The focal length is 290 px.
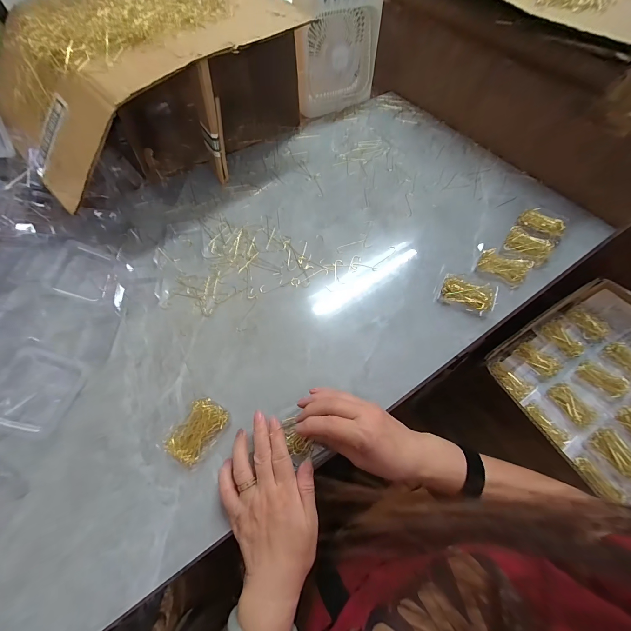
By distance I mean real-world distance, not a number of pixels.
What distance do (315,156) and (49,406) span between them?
2.077ft

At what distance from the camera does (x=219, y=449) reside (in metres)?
0.351

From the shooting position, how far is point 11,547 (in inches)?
12.05

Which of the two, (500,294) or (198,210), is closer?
(500,294)

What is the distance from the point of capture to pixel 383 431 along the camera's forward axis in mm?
297

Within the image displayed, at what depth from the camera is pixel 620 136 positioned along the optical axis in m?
0.467

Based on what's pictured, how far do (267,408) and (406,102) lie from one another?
2.717ft

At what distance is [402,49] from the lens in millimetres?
694

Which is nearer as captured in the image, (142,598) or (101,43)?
(142,598)

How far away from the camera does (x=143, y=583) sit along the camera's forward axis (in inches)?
11.49

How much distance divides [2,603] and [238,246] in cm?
49.1

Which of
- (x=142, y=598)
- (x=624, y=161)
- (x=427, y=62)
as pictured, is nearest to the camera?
(x=142, y=598)

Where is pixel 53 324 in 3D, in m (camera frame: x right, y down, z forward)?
(-0.379, 0.013, 0.417)

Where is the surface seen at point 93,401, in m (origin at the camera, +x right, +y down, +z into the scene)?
(-0.289, 0.113, 0.376)

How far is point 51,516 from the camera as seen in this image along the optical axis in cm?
31.9

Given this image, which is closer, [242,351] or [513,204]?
[242,351]

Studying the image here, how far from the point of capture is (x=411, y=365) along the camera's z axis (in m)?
0.402

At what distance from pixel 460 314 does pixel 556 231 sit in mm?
249

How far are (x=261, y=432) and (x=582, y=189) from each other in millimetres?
710

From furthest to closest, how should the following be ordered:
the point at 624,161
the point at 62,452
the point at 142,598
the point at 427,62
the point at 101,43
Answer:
the point at 427,62 → the point at 624,161 → the point at 101,43 → the point at 62,452 → the point at 142,598

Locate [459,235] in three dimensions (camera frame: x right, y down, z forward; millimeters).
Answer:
(257, -144, 517)

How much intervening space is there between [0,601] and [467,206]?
0.822m

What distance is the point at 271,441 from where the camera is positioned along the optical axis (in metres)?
0.322
